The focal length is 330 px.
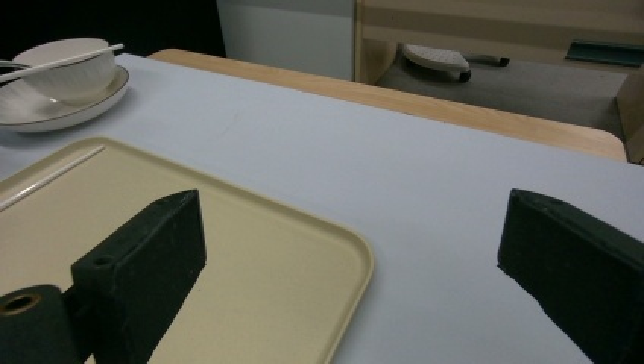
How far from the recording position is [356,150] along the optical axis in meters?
0.363

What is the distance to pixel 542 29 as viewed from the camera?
1080 millimetres

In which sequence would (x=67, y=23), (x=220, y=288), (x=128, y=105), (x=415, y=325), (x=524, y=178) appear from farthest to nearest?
(x=67, y=23)
(x=128, y=105)
(x=524, y=178)
(x=220, y=288)
(x=415, y=325)

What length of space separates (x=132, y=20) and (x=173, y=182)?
3.565 ft

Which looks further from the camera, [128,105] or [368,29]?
[368,29]

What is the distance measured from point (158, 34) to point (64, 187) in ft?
3.622

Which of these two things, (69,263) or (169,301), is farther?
(69,263)

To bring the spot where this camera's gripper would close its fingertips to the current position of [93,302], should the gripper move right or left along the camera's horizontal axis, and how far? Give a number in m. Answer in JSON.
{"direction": "left", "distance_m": 0.050}

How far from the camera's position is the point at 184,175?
0.336m

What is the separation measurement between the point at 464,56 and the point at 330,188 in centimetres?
187.9

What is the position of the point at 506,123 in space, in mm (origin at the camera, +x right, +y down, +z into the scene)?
(236, -76, 416)

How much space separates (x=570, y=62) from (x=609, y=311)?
1367 millimetres

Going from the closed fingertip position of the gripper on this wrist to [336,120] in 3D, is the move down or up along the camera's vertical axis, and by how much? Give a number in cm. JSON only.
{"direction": "up", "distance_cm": 8.6}

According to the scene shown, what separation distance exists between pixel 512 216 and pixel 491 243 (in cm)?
20.2

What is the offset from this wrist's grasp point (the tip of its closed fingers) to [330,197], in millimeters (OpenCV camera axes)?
(0, 6, 199)

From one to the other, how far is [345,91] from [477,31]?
94.5 cm

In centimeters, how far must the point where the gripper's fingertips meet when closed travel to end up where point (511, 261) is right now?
5.1

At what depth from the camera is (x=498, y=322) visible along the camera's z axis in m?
0.219

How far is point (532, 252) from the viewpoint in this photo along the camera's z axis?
82 mm

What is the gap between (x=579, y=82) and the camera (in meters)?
1.606

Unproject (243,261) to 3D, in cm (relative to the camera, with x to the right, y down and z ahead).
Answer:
(-6.1, 6.2, 26.0)

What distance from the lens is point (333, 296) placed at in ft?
0.772

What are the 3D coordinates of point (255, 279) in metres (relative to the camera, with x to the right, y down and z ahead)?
(-0.049, 0.073, 0.248)

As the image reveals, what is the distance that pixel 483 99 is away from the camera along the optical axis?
152.2cm

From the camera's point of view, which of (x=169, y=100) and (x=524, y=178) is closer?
(x=524, y=178)

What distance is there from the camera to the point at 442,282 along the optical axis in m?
0.242

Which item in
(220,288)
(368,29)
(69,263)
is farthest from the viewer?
(368,29)
